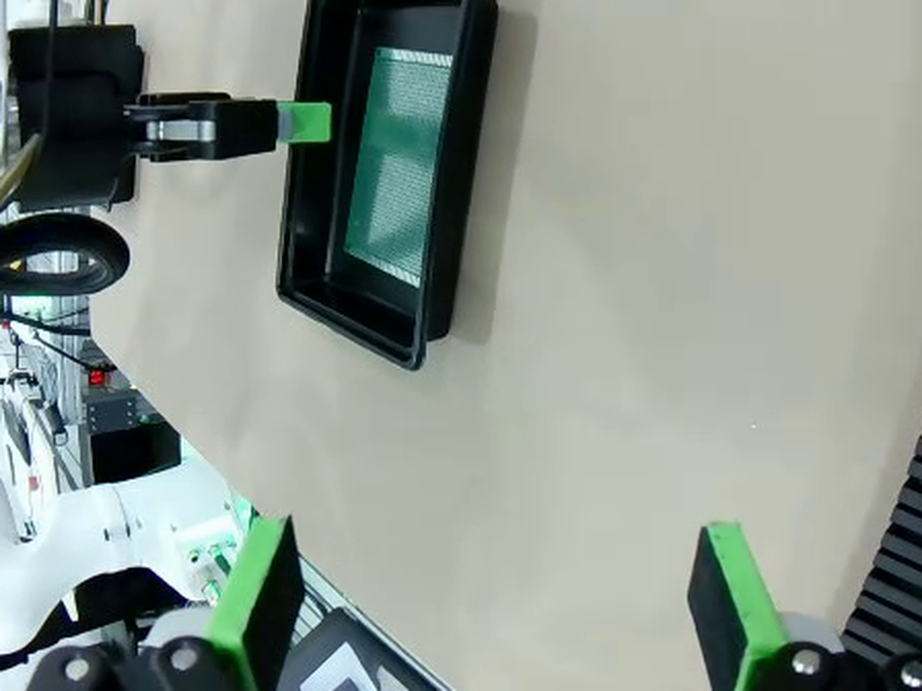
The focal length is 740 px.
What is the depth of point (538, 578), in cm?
33.9
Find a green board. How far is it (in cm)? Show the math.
Pixel: (410, 81)
Edges: (382, 269), (412, 51)
Apparent size = √((412 - 382)² + (269 - 51)²) = 220 px
Actual size ≈ 12.0 cm
Depth = focal length · actual size / apparent size = 740 · 12.0 / 220 = 40.4 cm
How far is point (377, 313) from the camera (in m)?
0.39
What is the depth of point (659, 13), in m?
0.27
